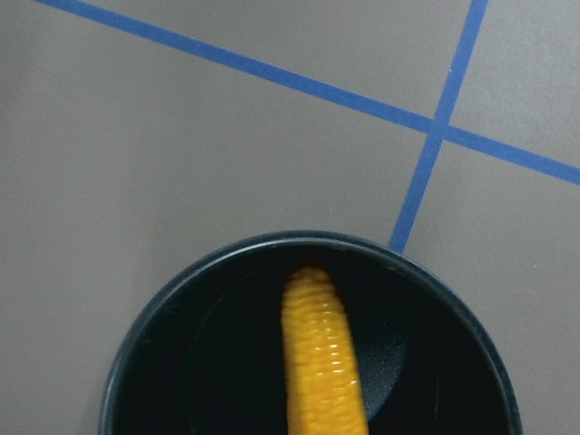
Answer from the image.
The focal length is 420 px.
Prompt: Find the real distance, not the image one, between the spot at pixel <72, 337> and the spot at pixel <224, 126>. No need to be exact.
Response: Approx. 17 centimeters.

Prompt: How far from the camera would you say the spot at pixel <72, 337> is? No need to be exact.
Response: Approx. 27 centimeters.

Prompt: For this image, determine the depth of the spot at pixel <124, 107>. No need to be exact.
Response: Approx. 28 centimeters.

Prompt: depth from camera for the spot at pixel <224, 126>
No need to be exact.
Response: Approx. 27 centimeters.

Prompt: distance from the spot at pixel <478, 363> to the spot at pixel <327, 380>? No need to be exact.
Response: Approx. 7 centimeters.

